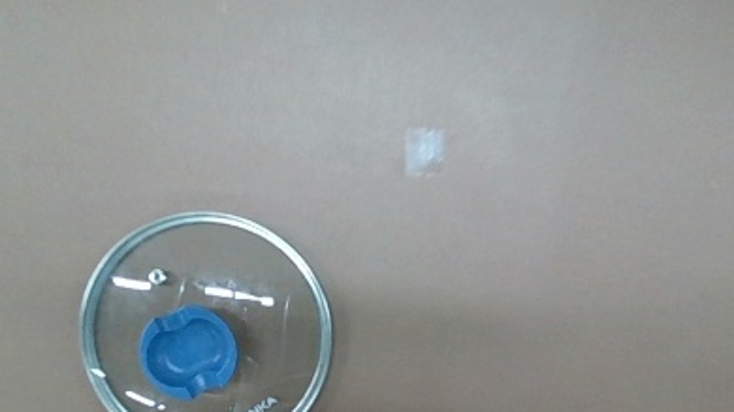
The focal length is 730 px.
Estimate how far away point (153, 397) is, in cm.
51.1
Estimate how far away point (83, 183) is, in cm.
49.1
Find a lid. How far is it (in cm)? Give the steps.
Position in the image: (206, 356)
Edge pixels: (81, 334), (330, 334)
Apparent size = 330 − 81 = 249 px
Physical size ≈ 17.2 cm
Depth = focal length × physical size ÷ apparent size = 730 × 17.2 ÷ 249 = 50.4 cm
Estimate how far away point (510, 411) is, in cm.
51.6
